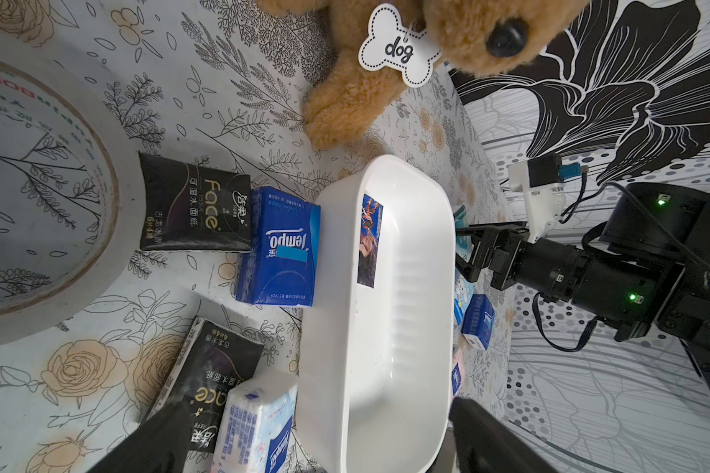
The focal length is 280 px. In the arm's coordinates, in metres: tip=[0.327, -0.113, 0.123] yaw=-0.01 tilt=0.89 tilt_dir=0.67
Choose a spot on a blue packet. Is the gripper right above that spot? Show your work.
Blue packet: at (277, 268)
Where the gripper would land: (203, 353)
Error right in the image ≈ 0.047 m
Error up in the image ≈ 0.044 m
Image right, in the arm's axes = (cos(yaw), sin(yaw)) = (cos(-0.01), sin(-0.01)) = (1.000, -0.010)
Image up, in the arm's axes = (-sin(yaw), cos(yaw)) = (0.010, 1.000)
Move = error right × image right + error up × image up = 0.047 × (1.000, -0.010) + 0.044 × (0.010, 1.000) = (0.047, 0.044) m
Goal = tip + move = (0.327, -0.113) + (0.047, 0.044) = (0.374, -0.069) m
Length of the move = √(0.047² + 0.044²) = 0.064 m
Lined up (within 0.02 m)? 0.064 ≥ 0.02, so no
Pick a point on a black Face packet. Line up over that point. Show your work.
Black Face packet: at (197, 199)
Where the gripper would land: (203, 353)
Error right in the image ≈ -0.006 m
Error up in the image ≈ 0.081 m
Image right, in the arm's axes = (cos(yaw), sin(yaw)) = (cos(-0.01), sin(-0.01)) = (1.000, -0.010)
Image up, in the arm's axes = (-sin(yaw), cos(yaw)) = (0.010, 1.000)
Move = error right × image right + error up × image up = -0.006 × (1.000, -0.010) + 0.081 × (0.010, 1.000) = (-0.005, 0.081) m
Goal = tip + move = (0.327, -0.113) + (-0.005, 0.081) = (0.322, -0.032) m
Length of the move = √((-0.005)² + 0.081²) = 0.081 m
Lined up to begin with (within 0.02 m)? 0.081 ≥ 0.02, so no
